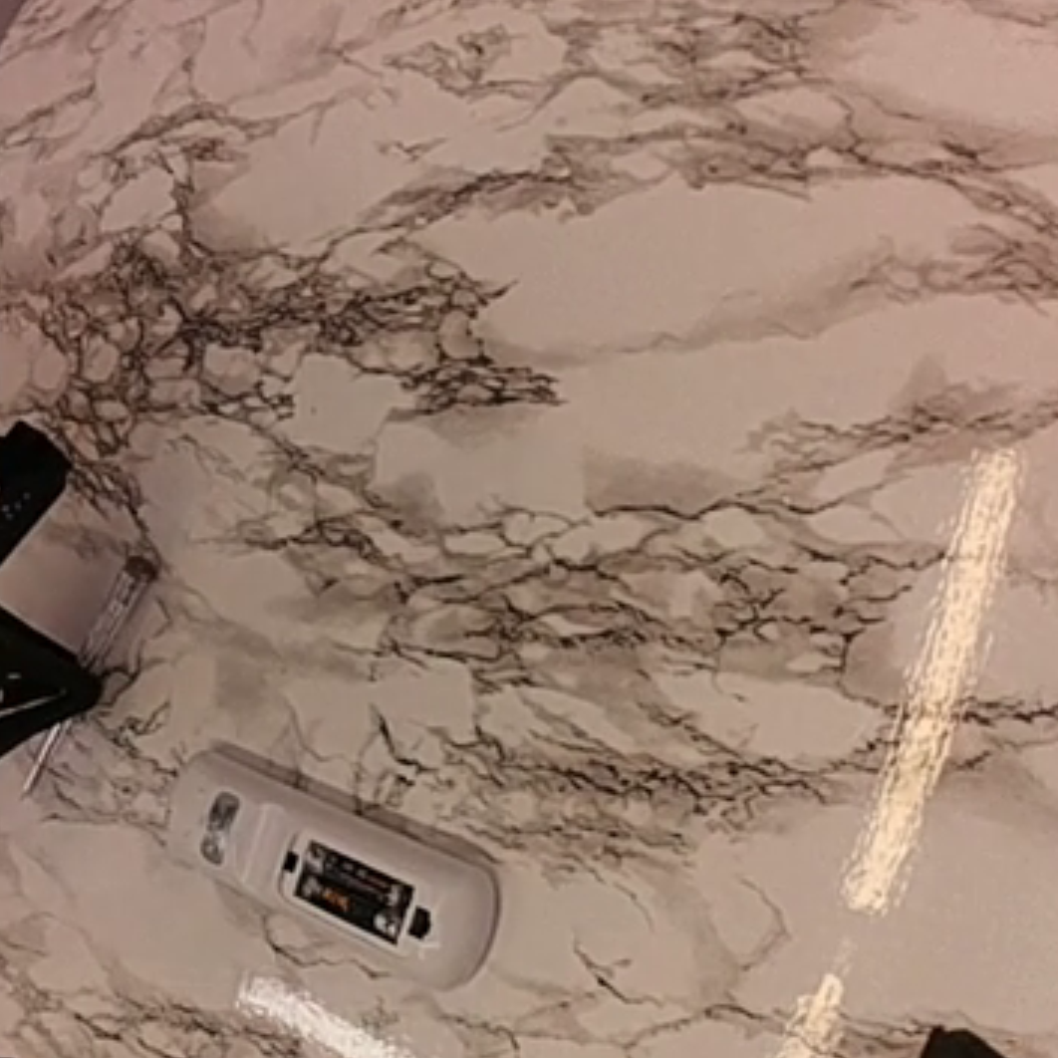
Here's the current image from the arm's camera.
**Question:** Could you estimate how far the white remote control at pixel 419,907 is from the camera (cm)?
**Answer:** Approximately 33 cm

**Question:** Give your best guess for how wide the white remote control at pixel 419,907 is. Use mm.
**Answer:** Approximately 41 mm

